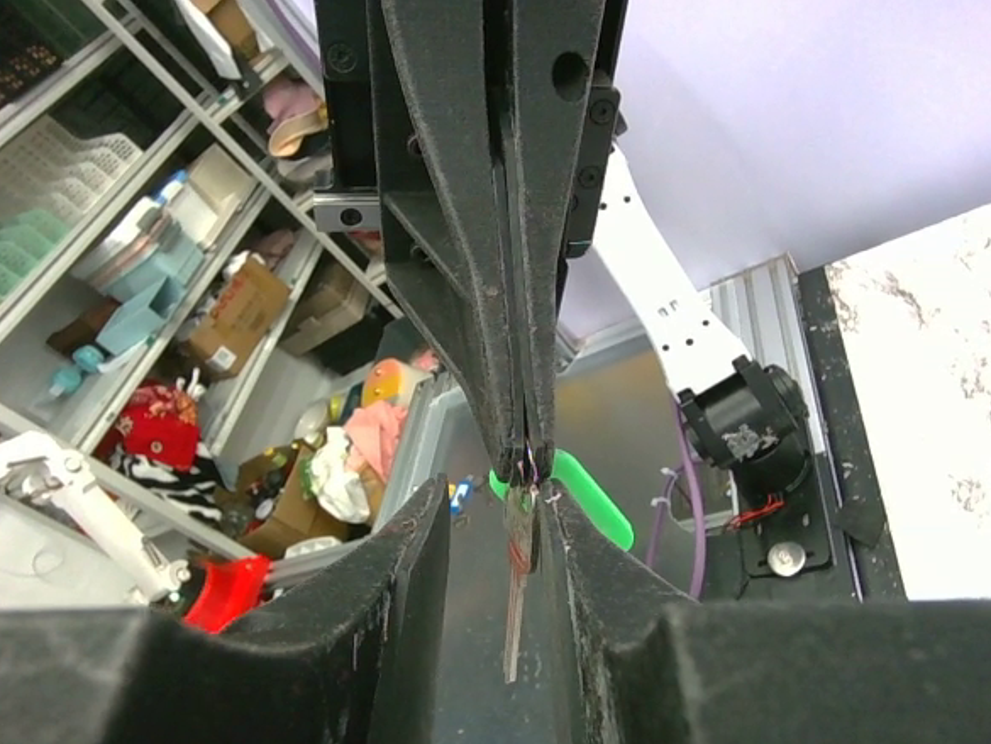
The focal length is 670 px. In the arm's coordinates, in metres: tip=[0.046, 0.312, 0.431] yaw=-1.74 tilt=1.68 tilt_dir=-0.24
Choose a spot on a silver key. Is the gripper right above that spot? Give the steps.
Silver key: at (519, 500)
Spot straight below the gripper: below the image
Offset right in the image ≈ 0.004 m
Offset up in the image ≈ -0.002 m
Image right, in the arm's axes = (cos(yaw), sin(yaw)) = (cos(-1.74), sin(-1.74)) = (-0.168, -0.986)
Image up, in the arm's axes = (-sin(yaw), cos(yaw)) = (0.986, -0.168)
Move = offset right × image right + offset up × image up = 0.004 × (-0.168, -0.986) + (-0.002) × (0.986, -0.168) = (-0.003, -0.004) m
Goal = tip + move = (0.046, 0.312) + (-0.003, -0.004) = (0.043, 0.308) m
Length of the move = √((-0.003)² + (-0.004)²) = 0.005 m
Lined up (within 0.02 m)? 0.005 < 0.02, so yes
